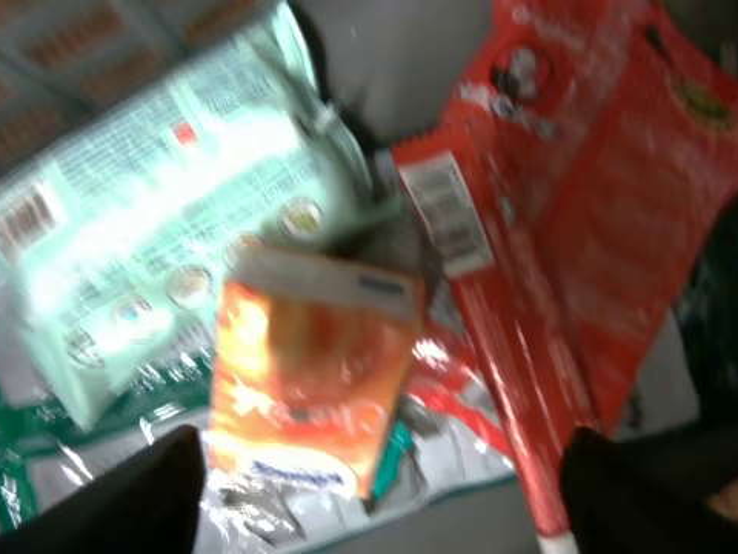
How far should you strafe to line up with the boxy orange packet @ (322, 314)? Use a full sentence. With respect to the gripper tips, the lateral displacement of the boxy orange packet @ (322, 314) is 13 millimetres left.
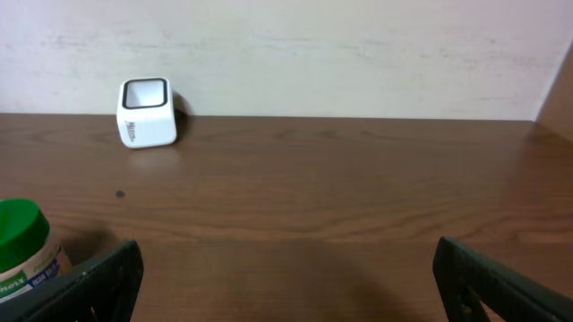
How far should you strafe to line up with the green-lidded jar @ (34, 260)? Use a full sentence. With respect to the gripper tips, the lateral displacement of the green-lidded jar @ (34, 260) is 183 millimetres left.
